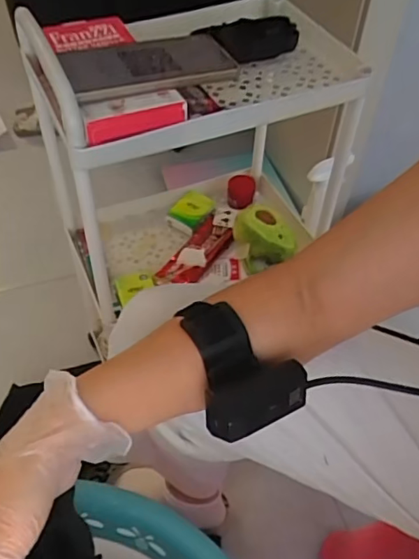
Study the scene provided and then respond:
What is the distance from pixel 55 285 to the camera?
1.075 metres

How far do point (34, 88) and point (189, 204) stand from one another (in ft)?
0.898

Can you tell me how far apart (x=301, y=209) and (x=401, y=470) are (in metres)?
0.709

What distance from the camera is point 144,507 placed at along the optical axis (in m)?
0.418

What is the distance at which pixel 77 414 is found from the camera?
30.4 centimetres

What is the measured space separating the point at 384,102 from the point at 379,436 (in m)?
0.748

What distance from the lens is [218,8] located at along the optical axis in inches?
24.77

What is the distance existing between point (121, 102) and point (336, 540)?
609 millimetres

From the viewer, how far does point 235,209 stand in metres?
0.810

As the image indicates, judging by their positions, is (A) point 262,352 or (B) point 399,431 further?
(B) point 399,431

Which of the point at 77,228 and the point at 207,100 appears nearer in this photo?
the point at 207,100

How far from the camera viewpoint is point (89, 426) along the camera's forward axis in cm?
30.6

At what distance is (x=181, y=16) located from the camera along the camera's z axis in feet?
2.035

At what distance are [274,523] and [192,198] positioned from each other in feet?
1.580

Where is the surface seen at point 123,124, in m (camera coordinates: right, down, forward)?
(-0.073, -0.129, 0.460)

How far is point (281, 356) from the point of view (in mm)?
374

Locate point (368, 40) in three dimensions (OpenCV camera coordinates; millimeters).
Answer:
(248, -372, 886)

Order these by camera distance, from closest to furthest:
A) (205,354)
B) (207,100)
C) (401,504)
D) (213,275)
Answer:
(205,354)
(401,504)
(207,100)
(213,275)

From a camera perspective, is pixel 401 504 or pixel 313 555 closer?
pixel 401 504

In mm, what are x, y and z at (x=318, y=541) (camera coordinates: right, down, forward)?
(156, 373, 756)

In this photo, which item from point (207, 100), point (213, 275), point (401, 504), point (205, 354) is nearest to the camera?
point (205, 354)

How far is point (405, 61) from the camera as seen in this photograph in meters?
0.976

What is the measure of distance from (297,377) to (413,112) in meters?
0.872
